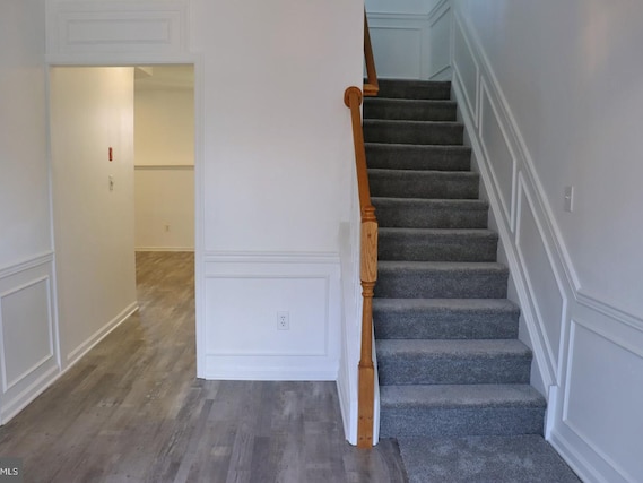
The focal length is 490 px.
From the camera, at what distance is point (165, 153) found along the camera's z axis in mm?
8033

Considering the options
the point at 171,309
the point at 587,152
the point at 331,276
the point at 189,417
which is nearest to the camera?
the point at 587,152

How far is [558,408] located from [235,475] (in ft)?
5.13

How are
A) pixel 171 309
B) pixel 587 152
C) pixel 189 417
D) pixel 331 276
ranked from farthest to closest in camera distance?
1. pixel 171 309
2. pixel 331 276
3. pixel 189 417
4. pixel 587 152

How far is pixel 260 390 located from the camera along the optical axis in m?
3.00

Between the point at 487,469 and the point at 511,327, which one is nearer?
the point at 487,469

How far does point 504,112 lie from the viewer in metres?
3.10

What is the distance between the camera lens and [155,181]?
8.04 meters

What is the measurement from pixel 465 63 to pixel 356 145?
77.1 inches

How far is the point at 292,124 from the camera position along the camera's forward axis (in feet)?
9.89

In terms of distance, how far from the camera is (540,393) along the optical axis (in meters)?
2.55

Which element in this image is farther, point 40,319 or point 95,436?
point 40,319

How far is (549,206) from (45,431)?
2.79 metres

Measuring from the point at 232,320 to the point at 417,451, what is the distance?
1377 millimetres

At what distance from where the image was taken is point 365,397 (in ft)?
7.80

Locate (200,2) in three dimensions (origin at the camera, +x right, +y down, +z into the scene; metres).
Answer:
(-0.72, -1.43, 2.92)

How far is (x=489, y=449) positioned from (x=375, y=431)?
0.55m

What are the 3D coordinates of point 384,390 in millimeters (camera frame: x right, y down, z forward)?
(328, 775, 2570)

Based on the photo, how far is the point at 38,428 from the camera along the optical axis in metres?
2.48

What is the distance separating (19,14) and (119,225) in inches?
76.3

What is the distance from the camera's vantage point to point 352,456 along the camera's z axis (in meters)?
2.31

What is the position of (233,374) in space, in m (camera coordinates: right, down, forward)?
(-0.57, 0.86, 3.15)

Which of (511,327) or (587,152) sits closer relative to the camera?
(587,152)
